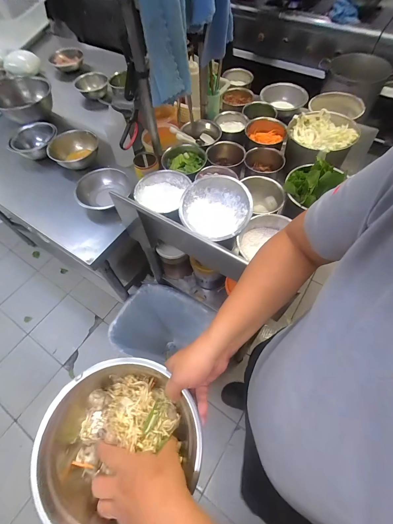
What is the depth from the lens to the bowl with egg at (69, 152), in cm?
87.2
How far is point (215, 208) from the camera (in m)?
0.58
